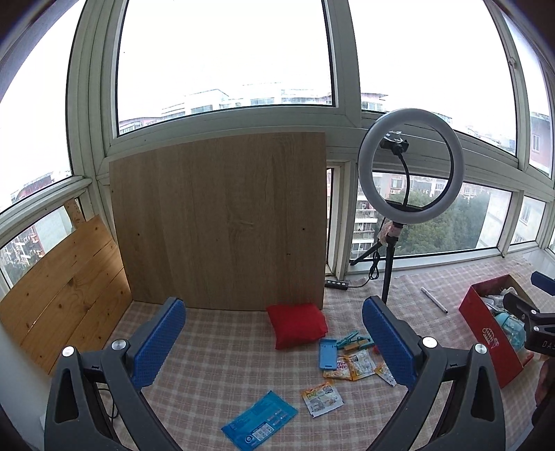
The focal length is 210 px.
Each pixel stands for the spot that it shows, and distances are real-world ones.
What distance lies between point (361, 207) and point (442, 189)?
0.985 feet

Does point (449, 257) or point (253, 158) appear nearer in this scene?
point (253, 158)

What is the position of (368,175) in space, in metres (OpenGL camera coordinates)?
(0.185, 0.118, -0.376)

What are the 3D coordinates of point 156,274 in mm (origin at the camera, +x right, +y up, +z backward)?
(-311, -102, -494)

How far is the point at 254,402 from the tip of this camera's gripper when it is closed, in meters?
0.312

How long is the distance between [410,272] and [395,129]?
0.444m

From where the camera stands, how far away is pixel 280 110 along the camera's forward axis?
0.401m

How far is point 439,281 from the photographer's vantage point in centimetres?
52.8

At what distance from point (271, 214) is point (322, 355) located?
31.1 cm

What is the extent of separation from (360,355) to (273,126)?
20.14 inches

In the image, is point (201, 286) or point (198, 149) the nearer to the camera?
point (198, 149)

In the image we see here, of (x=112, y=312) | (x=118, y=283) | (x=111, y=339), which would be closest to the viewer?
(x=111, y=339)

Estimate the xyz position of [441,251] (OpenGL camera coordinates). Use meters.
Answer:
(0.632, -0.059, -0.623)

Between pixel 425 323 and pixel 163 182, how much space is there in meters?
0.720

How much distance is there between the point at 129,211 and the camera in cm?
45.2

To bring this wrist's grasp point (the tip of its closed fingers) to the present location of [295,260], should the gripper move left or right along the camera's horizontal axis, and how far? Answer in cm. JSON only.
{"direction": "right", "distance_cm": 4.6}

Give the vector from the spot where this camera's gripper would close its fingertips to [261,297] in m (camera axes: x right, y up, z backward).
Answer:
(-0.031, -0.112, -0.365)

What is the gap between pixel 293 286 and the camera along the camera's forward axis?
0.485 metres

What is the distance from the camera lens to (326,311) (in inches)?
19.40

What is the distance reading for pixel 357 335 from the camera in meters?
0.414

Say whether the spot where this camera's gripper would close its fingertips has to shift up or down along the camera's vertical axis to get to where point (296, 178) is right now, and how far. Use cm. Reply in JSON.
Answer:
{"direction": "up", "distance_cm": 15.2}

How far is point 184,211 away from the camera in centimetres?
44.7

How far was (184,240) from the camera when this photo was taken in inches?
18.34

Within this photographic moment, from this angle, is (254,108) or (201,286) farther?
(201,286)

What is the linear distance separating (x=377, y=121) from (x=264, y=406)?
552 millimetres

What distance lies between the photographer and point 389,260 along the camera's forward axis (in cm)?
46.7

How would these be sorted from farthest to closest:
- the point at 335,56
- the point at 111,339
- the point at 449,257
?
the point at 449,257
the point at 111,339
the point at 335,56
